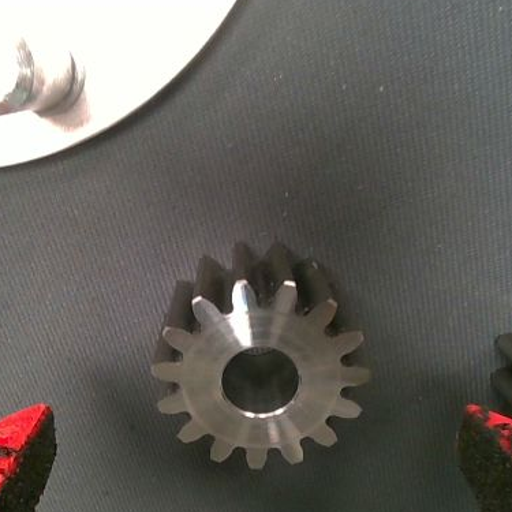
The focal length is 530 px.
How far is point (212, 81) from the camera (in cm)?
10.8
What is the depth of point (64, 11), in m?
0.096
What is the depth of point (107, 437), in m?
0.138
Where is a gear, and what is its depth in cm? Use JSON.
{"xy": [251, 351], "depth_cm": 10.8}
